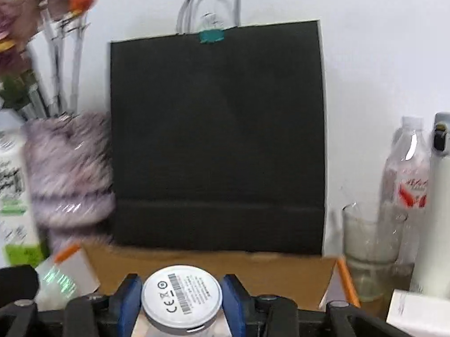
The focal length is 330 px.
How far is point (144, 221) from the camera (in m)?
0.406
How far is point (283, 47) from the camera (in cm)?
30.7
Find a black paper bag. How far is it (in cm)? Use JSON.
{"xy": [219, 127], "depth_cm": 35.9}
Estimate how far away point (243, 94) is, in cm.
34.1
